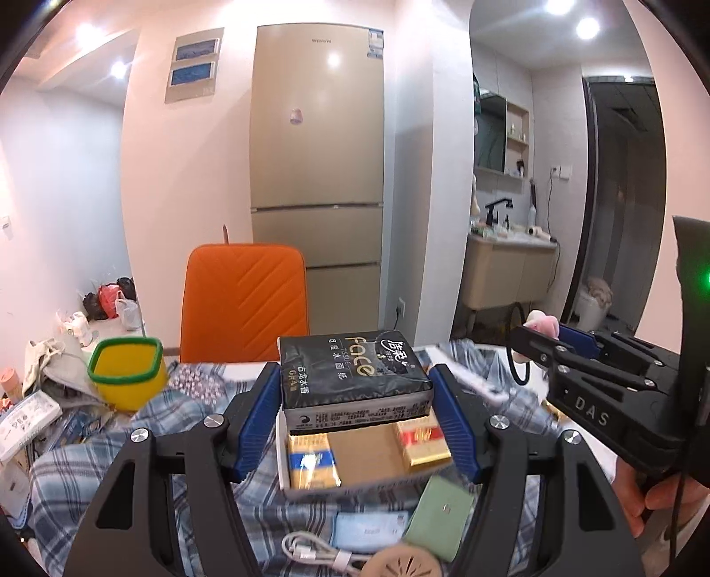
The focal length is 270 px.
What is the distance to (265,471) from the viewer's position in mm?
279

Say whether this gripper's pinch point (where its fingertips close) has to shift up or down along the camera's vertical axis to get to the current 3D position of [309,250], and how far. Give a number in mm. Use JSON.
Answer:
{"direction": "up", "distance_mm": 215}

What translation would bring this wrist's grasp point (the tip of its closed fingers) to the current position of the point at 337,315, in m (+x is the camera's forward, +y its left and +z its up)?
(1.056, 0.068, -0.048)

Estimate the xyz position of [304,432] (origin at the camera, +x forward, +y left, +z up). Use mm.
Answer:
(101, 20, -56)

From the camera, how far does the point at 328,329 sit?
1202 mm

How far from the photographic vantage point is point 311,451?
0.29 meters

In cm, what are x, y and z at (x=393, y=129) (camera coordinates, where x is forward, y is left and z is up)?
(138.5, -23.7, 98.2)

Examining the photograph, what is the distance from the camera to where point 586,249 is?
1.40 m

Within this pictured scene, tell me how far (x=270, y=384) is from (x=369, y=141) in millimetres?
1047

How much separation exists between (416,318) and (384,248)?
521mm

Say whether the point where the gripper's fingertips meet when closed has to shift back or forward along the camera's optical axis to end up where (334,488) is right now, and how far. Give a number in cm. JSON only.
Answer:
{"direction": "forward", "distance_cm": 10.3}

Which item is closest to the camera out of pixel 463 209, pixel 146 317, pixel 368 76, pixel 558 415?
pixel 558 415

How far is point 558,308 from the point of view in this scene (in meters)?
1.61

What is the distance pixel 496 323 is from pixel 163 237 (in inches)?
100.59

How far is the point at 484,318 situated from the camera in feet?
6.73

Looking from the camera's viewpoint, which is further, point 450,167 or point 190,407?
point 450,167

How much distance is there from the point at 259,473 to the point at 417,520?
197 mm

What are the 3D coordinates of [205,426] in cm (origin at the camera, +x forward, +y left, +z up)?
(6.9, 4.6, -4.1)

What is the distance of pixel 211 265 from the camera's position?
2.056 feet

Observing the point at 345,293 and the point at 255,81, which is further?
the point at 345,293

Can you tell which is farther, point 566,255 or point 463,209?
point 566,255

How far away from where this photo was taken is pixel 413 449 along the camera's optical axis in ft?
0.97

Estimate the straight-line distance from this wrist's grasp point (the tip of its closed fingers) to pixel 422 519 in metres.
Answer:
0.21

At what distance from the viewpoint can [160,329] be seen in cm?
151.4

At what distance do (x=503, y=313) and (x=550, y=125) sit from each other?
1638 millimetres

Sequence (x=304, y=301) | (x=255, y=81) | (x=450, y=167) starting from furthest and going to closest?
1. (x=450, y=167)
2. (x=255, y=81)
3. (x=304, y=301)

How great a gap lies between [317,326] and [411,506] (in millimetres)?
984
